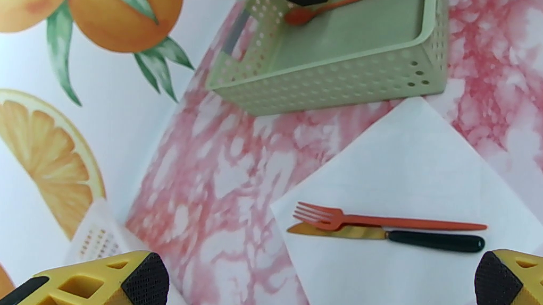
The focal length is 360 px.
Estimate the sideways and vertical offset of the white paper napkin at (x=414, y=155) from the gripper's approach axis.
0.100m to the right, 0.108m down
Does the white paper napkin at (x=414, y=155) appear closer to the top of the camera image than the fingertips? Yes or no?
yes
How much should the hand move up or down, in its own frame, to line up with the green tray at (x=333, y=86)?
0.074m down
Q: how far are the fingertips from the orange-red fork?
approx. 0.224m
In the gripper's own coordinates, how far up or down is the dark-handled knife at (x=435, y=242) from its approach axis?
0.131m down
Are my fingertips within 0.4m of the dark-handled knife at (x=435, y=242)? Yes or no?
yes
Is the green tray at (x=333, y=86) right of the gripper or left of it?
right
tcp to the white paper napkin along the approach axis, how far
approx. 0.196m
